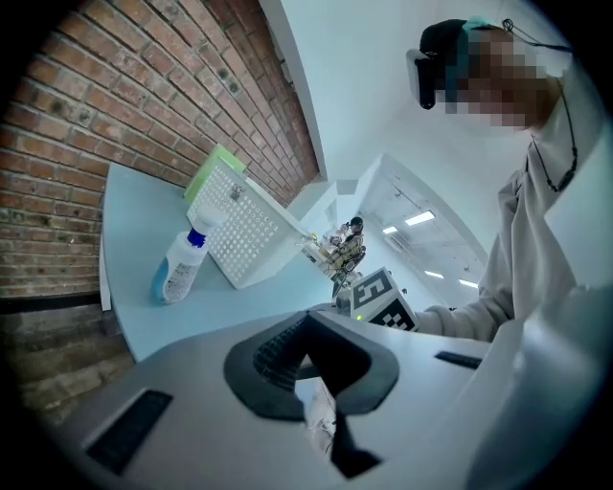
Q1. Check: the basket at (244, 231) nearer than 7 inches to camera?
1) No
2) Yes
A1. 1

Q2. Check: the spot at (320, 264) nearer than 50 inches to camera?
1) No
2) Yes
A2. 1

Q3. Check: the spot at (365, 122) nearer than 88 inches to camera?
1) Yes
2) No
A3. 1

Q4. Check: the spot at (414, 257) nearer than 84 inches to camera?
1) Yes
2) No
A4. 2

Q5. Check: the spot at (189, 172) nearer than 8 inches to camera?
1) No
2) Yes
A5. 1

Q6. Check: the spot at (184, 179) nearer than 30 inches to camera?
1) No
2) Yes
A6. 2

